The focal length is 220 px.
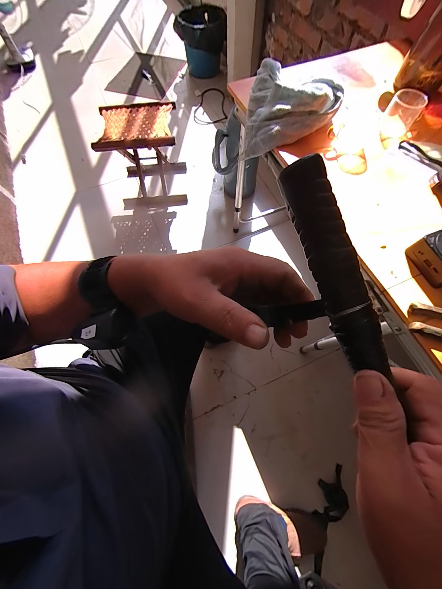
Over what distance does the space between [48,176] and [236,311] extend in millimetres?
1764

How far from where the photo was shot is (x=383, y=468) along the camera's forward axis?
0.389ft

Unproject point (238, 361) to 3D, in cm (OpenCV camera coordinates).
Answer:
(6.6, 24.9, 81.6)

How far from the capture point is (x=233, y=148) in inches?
35.76

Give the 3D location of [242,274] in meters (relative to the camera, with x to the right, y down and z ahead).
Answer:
(0.017, -0.016, 0.177)

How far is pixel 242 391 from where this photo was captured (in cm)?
78.1

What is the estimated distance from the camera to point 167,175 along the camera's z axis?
3.820 ft

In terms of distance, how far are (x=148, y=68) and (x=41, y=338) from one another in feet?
6.789

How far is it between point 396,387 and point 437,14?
28.39 inches

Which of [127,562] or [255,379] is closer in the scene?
[127,562]

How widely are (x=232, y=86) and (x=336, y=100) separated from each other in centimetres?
25.9

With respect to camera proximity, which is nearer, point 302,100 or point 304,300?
point 304,300

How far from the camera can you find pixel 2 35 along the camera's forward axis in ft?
5.239

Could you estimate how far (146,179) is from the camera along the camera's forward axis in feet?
3.809

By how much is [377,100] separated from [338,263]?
63.1cm

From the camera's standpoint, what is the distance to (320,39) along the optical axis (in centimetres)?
86.0

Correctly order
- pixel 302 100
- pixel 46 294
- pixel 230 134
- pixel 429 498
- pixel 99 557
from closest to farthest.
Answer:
pixel 429 498 < pixel 99 557 < pixel 46 294 < pixel 302 100 < pixel 230 134

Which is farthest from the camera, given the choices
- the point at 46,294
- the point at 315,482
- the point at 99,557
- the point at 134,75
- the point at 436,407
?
the point at 134,75

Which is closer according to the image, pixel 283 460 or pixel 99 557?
pixel 99 557

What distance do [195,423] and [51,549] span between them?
25.72 inches

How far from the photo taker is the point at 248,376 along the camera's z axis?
0.799 metres

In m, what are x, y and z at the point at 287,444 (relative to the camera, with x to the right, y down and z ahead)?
(0.213, 0.481, 0.704)

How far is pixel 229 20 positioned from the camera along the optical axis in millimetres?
1062
